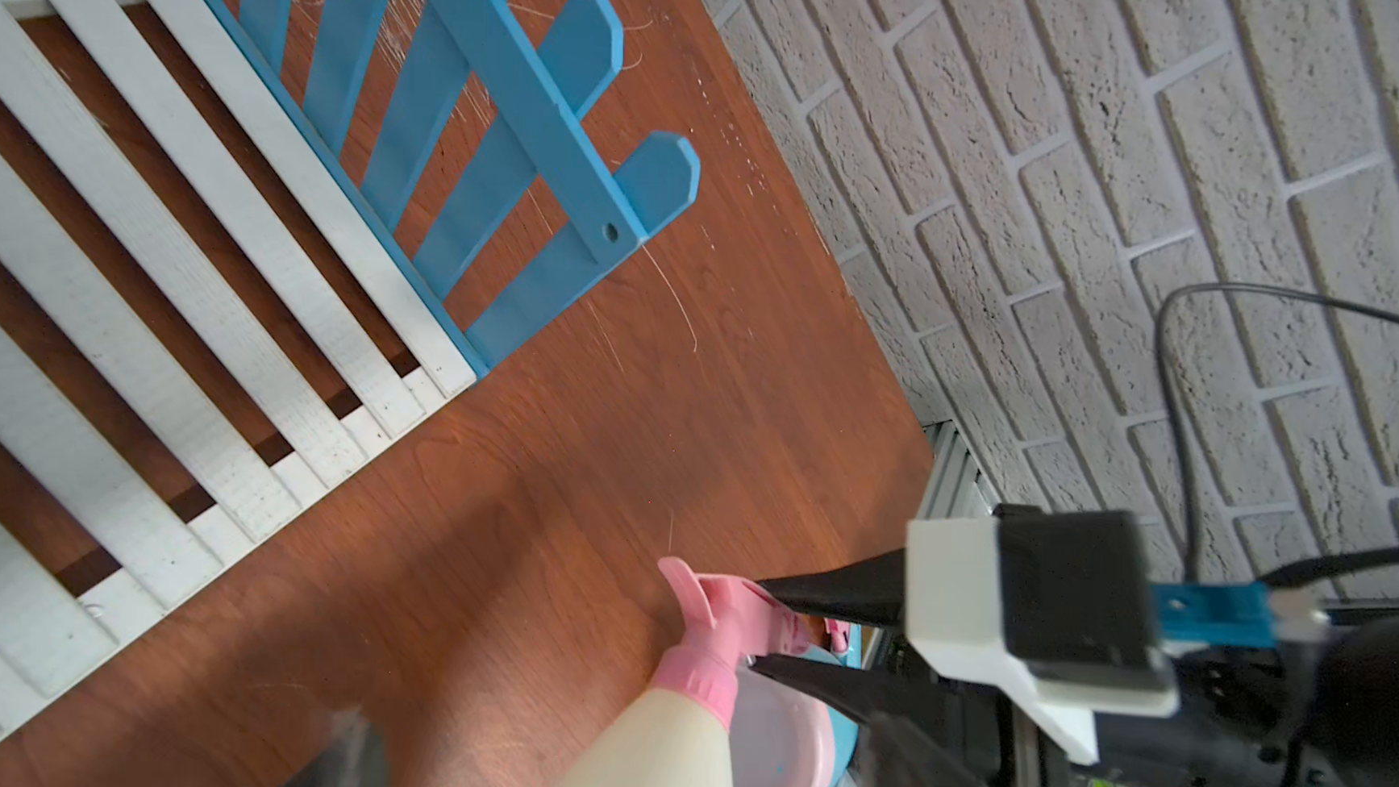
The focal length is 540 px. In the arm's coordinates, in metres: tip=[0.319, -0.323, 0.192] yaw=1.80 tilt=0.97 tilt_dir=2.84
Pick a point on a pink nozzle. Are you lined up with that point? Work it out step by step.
Pink nozzle: at (735, 618)
Where the gripper would land if lowered straight down: (382, 677)
Error right in the picture ≈ 0.113 m
Error up in the picture ≈ 0.021 m
Picture right, in the arm's axes = (cos(yaw), sin(yaw)) = (cos(1.80), sin(1.80)) = (-0.227, 0.974)
Picture up, in the arm's axes = (-sin(yaw), cos(yaw)) = (-0.974, -0.227)
Move = error right × picture right + error up × picture up = 0.113 × (-0.227, 0.974) + 0.021 × (-0.974, -0.227) = (-0.046, 0.105) m
Goal = tip + move = (0.319, -0.323) + (-0.046, 0.105) = (0.273, -0.218) m
Length of the move = √((-0.046)² + 0.105²) = 0.115 m
Lined up (within 0.02 m)? 0.115 ≥ 0.02, so no
